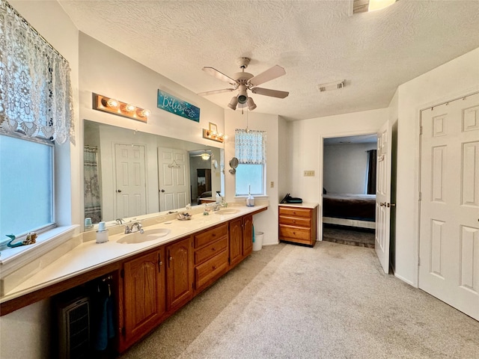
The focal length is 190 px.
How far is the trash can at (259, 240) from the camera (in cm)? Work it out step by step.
Edges: (259, 231), (257, 251)
Physical size: about 35.2 cm
Apparent size = sqrt((259 - 257)^2 + (251 - 231)^2) = 20 px
Distance from the camera = focal length * physical size / apparent size = 190 * 35.2 / 20 = 334.4 cm
